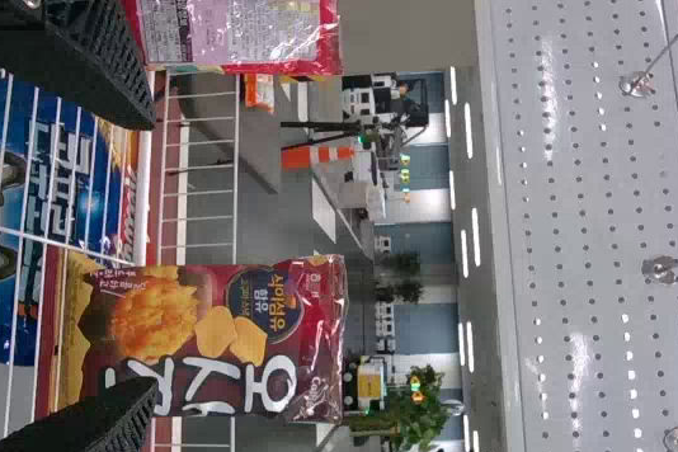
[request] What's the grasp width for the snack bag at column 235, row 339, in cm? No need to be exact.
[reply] 12
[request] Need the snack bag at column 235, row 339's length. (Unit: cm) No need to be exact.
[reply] 21
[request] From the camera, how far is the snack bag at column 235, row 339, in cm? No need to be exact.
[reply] 41
